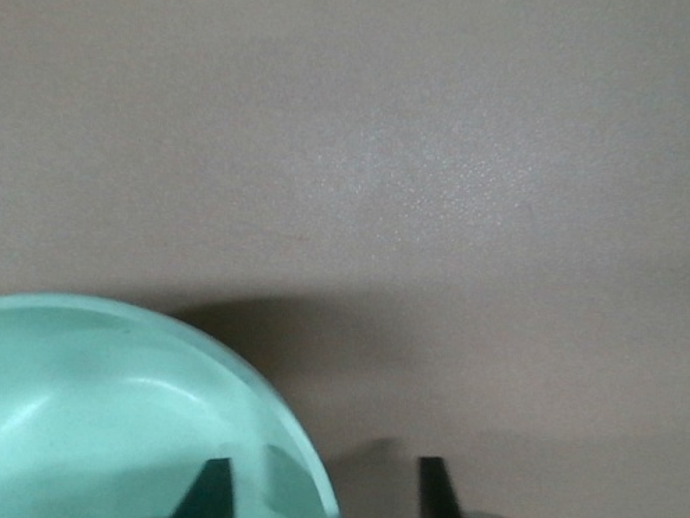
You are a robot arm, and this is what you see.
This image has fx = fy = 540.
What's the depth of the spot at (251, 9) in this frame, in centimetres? 16.9 centimetres, roughly.
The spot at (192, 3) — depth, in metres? Roughly 0.169 metres.
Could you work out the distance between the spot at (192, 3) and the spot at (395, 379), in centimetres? My estimate is 13.2 centimetres.
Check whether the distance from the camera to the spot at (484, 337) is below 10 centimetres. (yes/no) No
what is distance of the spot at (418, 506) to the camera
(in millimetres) Maybe 173 millimetres.
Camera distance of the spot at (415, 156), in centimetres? Close to 17.2 centimetres.
